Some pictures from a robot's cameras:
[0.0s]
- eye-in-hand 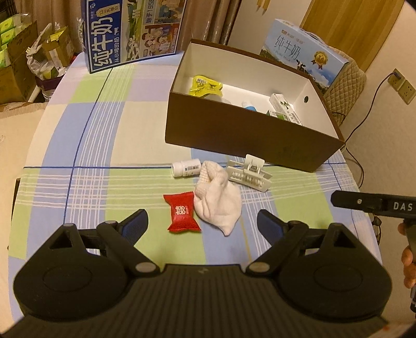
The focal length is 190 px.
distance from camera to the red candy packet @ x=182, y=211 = 27.3cm.
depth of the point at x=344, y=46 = 55.8cm.
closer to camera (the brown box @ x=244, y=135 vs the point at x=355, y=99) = The brown box @ x=244, y=135.
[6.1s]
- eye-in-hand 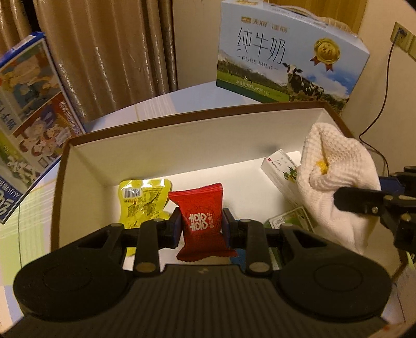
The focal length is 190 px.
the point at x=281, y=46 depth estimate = 27.2cm.
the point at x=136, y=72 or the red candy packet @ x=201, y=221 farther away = The point at x=136, y=72.
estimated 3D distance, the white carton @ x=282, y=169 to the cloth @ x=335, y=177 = 15.2cm.
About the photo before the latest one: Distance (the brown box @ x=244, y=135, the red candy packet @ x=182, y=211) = 16.3cm.
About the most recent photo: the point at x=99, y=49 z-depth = 87.9cm.
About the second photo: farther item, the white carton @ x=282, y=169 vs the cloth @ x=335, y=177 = The white carton.
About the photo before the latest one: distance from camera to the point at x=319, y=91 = 40.3cm.
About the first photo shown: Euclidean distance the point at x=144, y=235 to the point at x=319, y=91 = 50.1cm.
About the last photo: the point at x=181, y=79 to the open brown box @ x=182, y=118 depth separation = 99.8cm.
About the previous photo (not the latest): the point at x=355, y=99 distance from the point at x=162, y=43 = 97.2cm.
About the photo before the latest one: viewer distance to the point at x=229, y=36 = 125.7cm.
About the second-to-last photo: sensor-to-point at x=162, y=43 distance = 49.0cm.
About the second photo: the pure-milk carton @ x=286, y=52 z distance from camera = 27.6cm.
